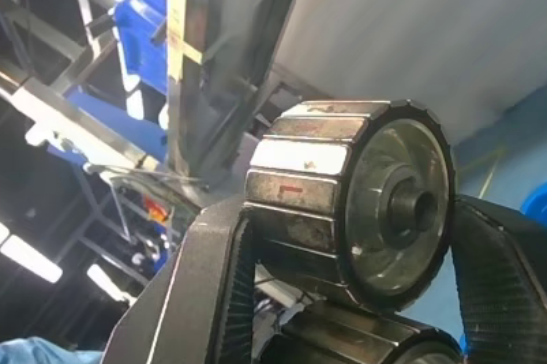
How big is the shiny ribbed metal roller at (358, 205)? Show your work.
Actual span ≈ 3.7 cm
Endpoints: (246, 205), (450, 205)
Apparent span = 450 - 246 = 204 px
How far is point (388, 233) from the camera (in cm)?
9.0
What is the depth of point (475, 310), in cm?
8.6
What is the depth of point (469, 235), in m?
0.091
